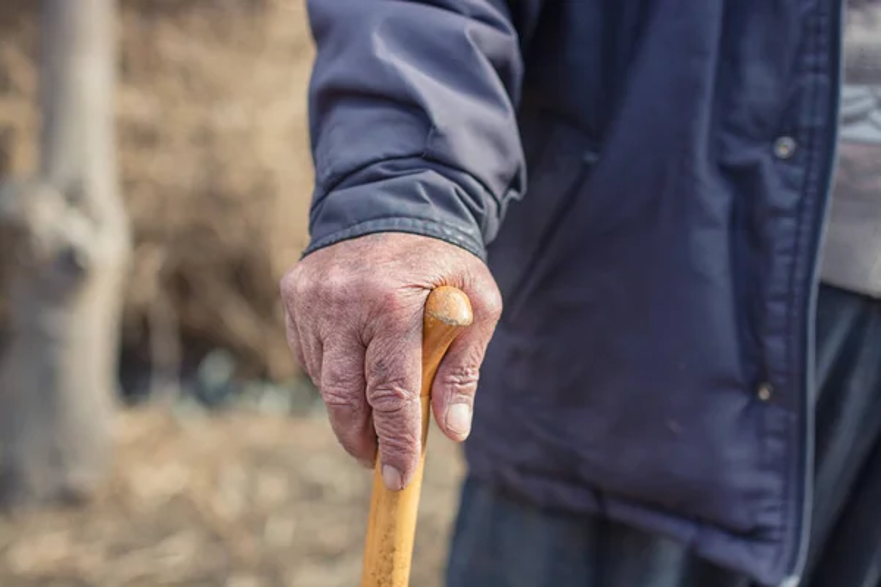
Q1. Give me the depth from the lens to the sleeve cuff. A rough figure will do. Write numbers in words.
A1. nine hundred ninety millimetres

